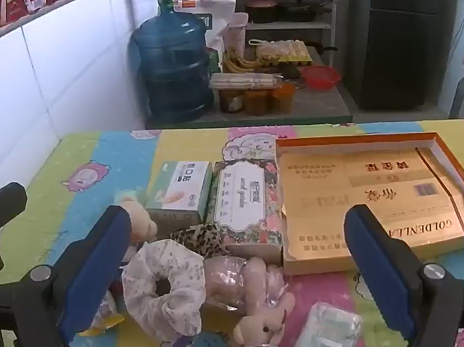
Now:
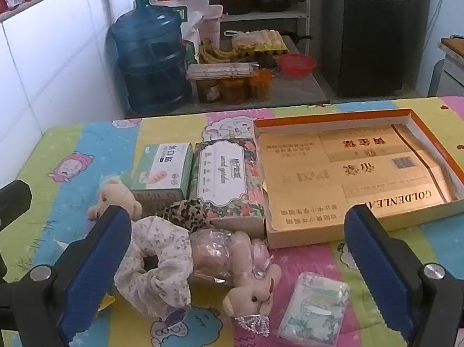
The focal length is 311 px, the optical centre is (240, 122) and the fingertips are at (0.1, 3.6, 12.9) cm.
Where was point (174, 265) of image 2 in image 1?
[186, 294]
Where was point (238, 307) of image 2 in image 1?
[249, 337]
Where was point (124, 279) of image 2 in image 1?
[134, 301]
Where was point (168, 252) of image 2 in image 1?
[181, 281]
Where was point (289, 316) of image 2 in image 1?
out of view
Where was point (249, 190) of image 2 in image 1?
[268, 216]
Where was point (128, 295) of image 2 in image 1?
[138, 317]
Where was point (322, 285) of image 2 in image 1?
[335, 316]
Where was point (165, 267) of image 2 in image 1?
[177, 295]
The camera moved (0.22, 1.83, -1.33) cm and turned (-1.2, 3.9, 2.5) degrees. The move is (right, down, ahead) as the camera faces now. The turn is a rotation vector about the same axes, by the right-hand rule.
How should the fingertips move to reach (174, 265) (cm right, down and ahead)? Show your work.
Match in image 1: (186, 294)
Lens distortion: too large to triangulate
Estimated depth ≈ 22.9 cm
Right of the camera ≈ -5.3 cm
Down from the camera ≈ 11.6 cm
Offset = (right, down, depth) - fingertips = (-5.3, 11.6, 22.9) - (0.1, 3.6, 12.9) = (-5.4, 8.0, 10.0) cm
Would the fingertips close on that exact spot? no
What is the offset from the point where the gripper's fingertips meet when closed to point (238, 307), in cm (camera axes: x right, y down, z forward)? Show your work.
Match in image 1: (249, 337)
Lens distortion: too large to triangulate
Estimated depth ≈ 24.8 cm
Right of the camera ≈ -0.1 cm
Down from the camera ≈ 17.0 cm
Offset = (right, down, depth) - fingertips = (-0.1, 17.0, 24.8) - (0.1, 3.6, 12.9) = (-0.2, 13.4, 11.9) cm
Would the fingertips close on that exact spot? no
